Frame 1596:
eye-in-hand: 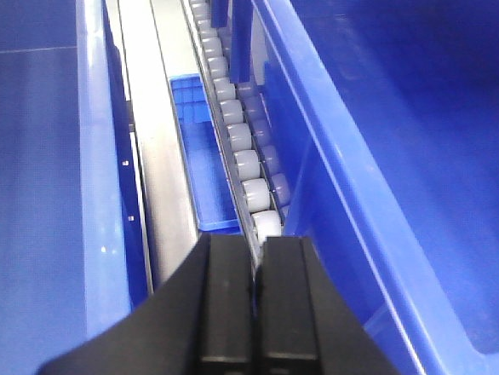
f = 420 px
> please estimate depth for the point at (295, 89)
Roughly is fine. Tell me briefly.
Approximately 23 centimetres.
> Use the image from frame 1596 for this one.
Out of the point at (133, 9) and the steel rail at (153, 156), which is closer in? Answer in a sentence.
The steel rail at (153, 156) sits closer.
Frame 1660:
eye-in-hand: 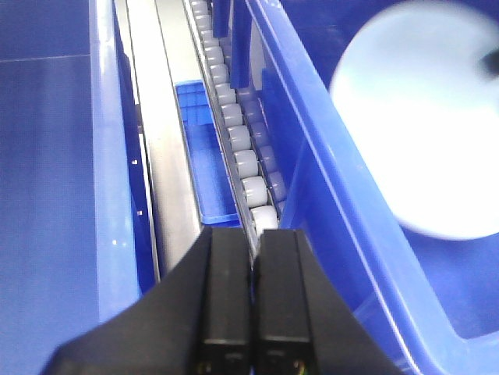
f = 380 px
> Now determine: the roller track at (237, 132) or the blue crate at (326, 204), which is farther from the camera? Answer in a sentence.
It's the roller track.
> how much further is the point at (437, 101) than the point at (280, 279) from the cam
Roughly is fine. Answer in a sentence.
I'd say 28 centimetres.
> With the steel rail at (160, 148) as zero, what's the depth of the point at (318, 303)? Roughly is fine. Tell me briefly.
Around -31 centimetres, I think.
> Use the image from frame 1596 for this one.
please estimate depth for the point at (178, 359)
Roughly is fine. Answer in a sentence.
That's 7 centimetres.
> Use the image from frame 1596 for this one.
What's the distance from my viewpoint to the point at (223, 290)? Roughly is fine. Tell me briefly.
About 9 centimetres.
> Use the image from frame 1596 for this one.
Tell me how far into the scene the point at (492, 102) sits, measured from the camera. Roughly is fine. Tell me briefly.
Looks like 48 centimetres.
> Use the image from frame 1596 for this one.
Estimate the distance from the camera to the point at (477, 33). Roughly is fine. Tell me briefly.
About 51 centimetres.
